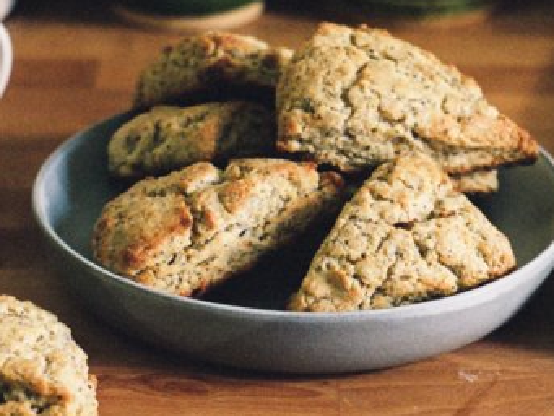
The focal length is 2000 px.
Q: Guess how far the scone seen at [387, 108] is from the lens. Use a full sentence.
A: The camera is separated from the scone seen at [387, 108] by 82.4 centimeters.
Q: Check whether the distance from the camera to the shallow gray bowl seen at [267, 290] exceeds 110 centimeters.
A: No
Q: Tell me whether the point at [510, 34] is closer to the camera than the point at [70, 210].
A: No
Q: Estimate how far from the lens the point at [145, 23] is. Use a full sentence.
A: The camera's distance to the point at [145, 23] comes out to 116.8 centimeters.
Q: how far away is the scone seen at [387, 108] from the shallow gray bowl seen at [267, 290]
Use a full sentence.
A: Measured point to point, the shallow gray bowl seen at [267, 290] and the scone seen at [387, 108] are 9.0 centimeters apart.
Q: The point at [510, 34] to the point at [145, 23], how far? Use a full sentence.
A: The 3D distance between the point at [510, 34] and the point at [145, 23] comes to 21.5 centimeters.
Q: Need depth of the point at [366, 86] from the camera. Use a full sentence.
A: The point at [366, 86] has a depth from the camera of 82.5 centimeters.
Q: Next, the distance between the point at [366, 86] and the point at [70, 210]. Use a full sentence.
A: As the crow flies, the point at [366, 86] to the point at [70, 210] is 15.5 centimeters.
